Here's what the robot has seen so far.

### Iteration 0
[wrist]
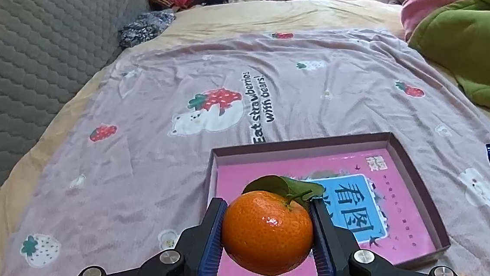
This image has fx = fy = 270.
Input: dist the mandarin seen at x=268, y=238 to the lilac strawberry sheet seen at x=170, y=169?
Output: 0.365m.

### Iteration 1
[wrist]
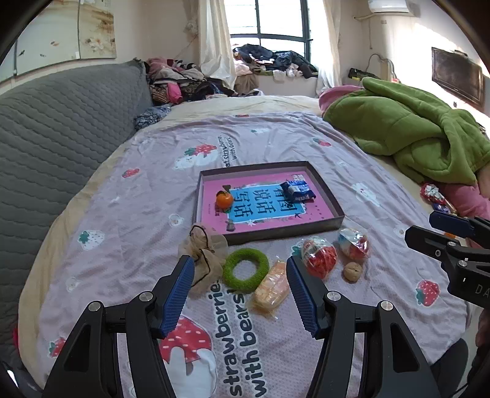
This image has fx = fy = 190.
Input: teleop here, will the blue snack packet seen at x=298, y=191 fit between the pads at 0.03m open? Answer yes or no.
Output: No.
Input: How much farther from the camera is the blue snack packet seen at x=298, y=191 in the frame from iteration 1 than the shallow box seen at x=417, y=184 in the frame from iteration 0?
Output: 0.065m.
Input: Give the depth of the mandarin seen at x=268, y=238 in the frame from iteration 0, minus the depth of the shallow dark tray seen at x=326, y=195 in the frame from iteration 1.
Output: -0.320m.
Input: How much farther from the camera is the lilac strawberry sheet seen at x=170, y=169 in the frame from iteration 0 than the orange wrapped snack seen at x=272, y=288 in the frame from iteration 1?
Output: 0.174m.
